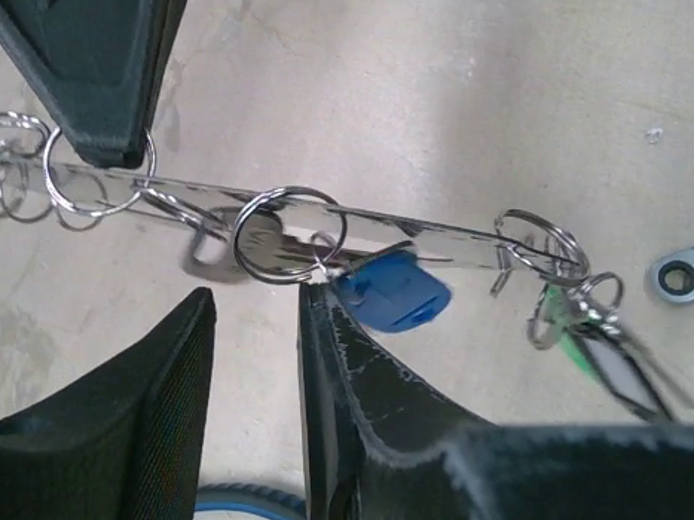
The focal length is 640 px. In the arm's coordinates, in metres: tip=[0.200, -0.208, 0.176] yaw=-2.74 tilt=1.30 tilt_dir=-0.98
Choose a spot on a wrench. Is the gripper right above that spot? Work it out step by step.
Wrench: at (679, 272)
Spot straight below the gripper: (481, 368)
Gap right in the picture: about 0.081 m
Gap up in the picture: about 0.031 m
Picture right, in the arm's axes = (cos(yaw), sin(yaw)) = (cos(-2.74), sin(-2.74)) = (-0.920, -0.391)
Picture up, in the arm's axes = (-sin(yaw), cos(yaw)) = (0.391, -0.920)
Move = gap right * picture right + gap up * picture up = 0.081 * (-0.920, -0.391) + 0.031 * (0.391, -0.920) = (-0.062, -0.060) m
Target = tip + move = (0.200, -0.208) + (-0.062, -0.060) = (0.138, -0.268) m
Distance to move = sqrt((-0.062)^2 + (-0.060)^2) = 0.086 m
Lined up (within 0.02 m)? 0.086 >= 0.02, so no
